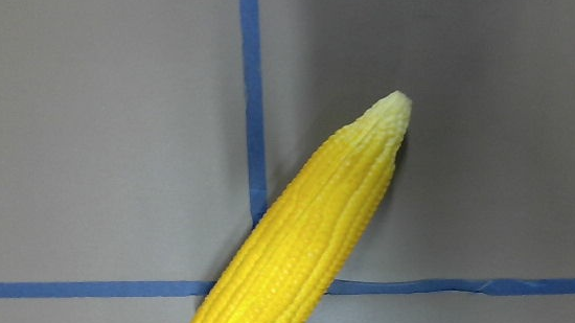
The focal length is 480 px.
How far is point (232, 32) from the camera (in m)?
0.264
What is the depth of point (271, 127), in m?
0.275
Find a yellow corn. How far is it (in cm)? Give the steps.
Position in the image: (302, 248)
Endpoints: (268, 211), (343, 263)
Apparent size = √((343 − 268)² + (263 − 211)²) = 91 px
Real size ≈ 4.9 cm
Distance from the camera = focal length × real size / apparent size = 480 × 4.9 / 91 = 25.8 cm
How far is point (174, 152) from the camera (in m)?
0.277
